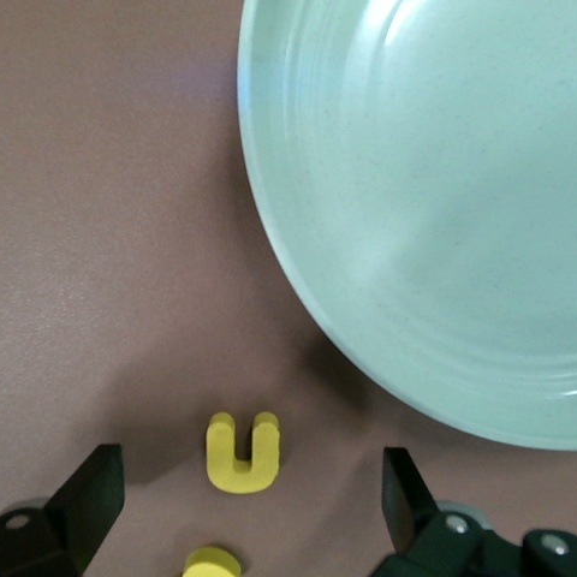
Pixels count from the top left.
Prompt: Measure how far the round mint-green plate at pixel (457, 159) is from the gripper's fingertips. [millimetres] Reply in plain English.
Response: About 120 millimetres.

